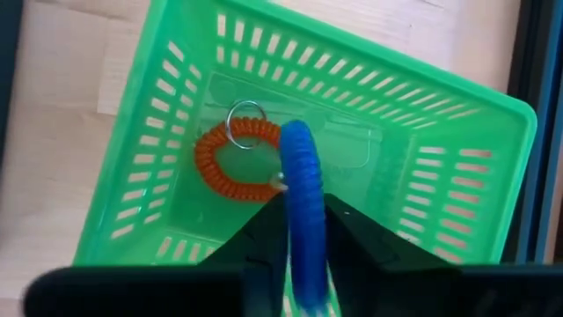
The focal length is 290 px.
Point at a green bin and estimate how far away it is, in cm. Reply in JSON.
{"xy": [440, 190], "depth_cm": 14.6}
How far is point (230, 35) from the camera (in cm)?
11.6
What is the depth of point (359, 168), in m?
0.165
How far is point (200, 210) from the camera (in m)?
0.149
